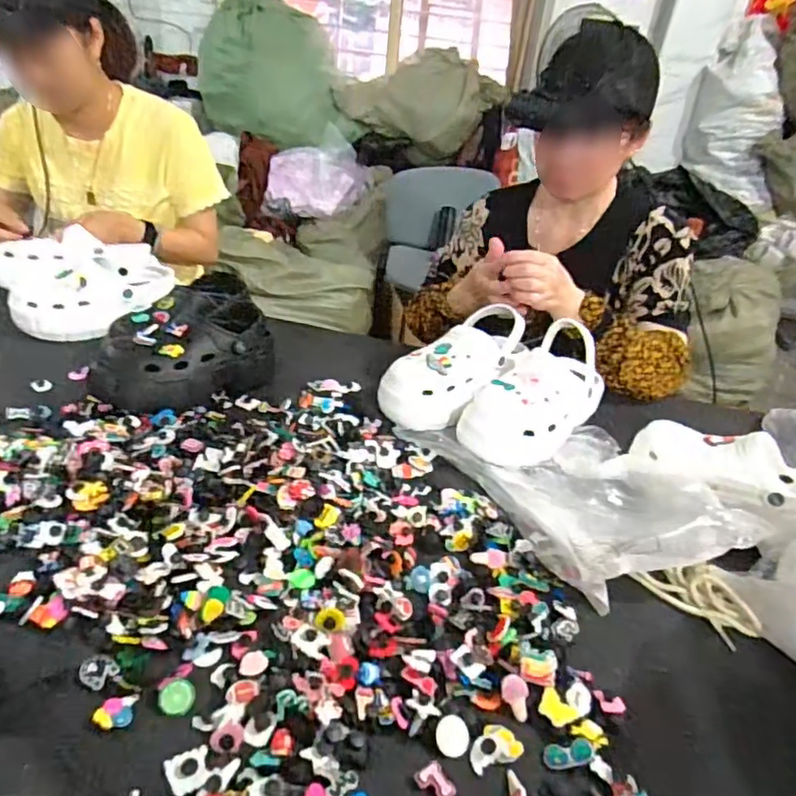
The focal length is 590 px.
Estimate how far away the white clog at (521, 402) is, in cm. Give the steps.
Opposite edges: (469, 451), (590, 331)
Physical size: about 22.3 cm
Size in pixels = sqrt((590 - 469)^2 + (451 - 331)^2) = 170 px
Depth = focal length * physical size / size in pixels = 590 * 22.3 / 170 = 77.4 cm
